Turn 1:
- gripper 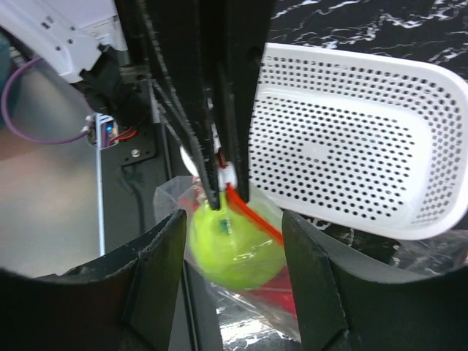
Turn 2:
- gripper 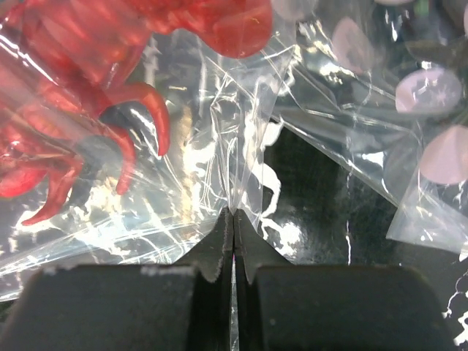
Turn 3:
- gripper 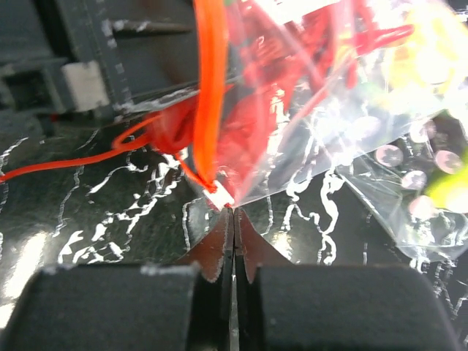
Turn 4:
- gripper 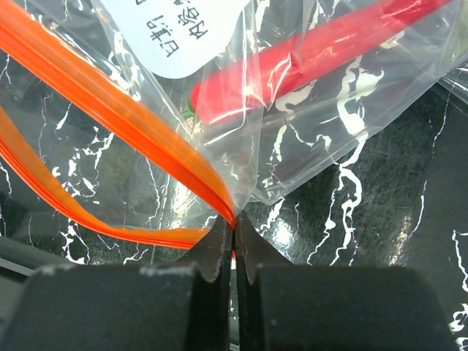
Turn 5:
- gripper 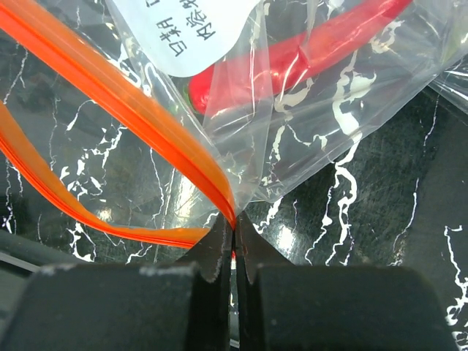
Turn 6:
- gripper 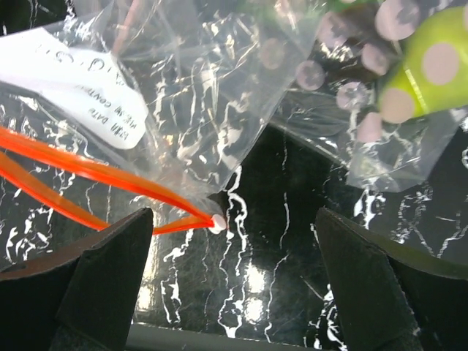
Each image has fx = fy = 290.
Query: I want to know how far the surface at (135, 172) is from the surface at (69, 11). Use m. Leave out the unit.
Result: 0.18
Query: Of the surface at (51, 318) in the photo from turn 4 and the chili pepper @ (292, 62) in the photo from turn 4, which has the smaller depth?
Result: surface at (51, 318) in the photo from turn 4
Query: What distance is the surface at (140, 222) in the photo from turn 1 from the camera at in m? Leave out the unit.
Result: 0.46
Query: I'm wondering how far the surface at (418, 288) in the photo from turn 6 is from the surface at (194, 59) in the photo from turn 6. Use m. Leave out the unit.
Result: 0.27
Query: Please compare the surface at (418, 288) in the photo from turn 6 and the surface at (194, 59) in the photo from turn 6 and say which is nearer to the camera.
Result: surface at (418, 288) in the photo from turn 6
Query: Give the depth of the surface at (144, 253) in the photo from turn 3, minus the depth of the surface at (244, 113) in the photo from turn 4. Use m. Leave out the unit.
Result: 0.05
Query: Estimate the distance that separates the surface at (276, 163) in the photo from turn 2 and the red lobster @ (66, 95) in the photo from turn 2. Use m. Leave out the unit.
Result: 0.14
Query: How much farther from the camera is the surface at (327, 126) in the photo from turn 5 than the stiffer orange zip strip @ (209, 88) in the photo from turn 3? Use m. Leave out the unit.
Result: 0.09
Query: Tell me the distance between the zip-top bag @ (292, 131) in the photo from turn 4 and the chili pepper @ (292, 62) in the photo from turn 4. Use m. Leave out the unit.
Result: 0.04
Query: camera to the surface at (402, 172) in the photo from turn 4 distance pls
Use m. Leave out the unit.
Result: 0.19
